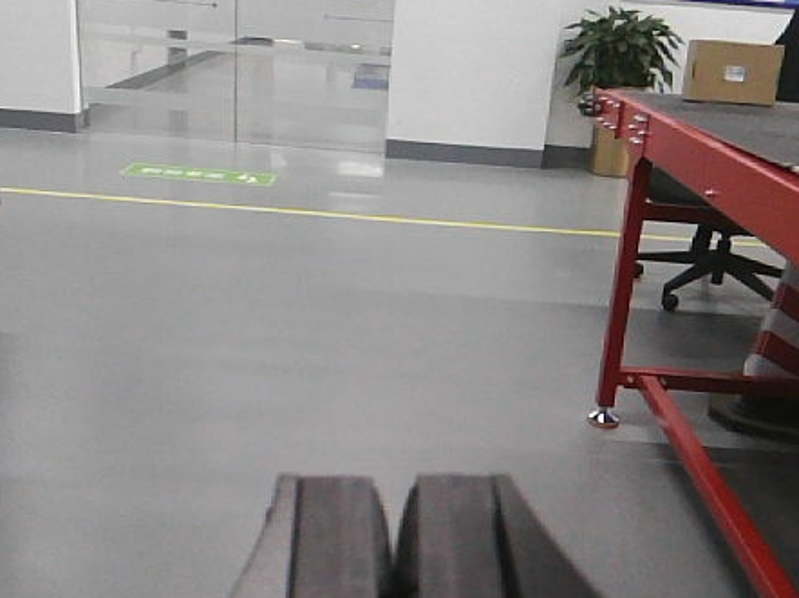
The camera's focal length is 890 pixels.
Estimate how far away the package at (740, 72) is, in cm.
229.3
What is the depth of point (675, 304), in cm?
305.1
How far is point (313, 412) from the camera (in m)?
2.137
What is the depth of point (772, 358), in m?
2.243
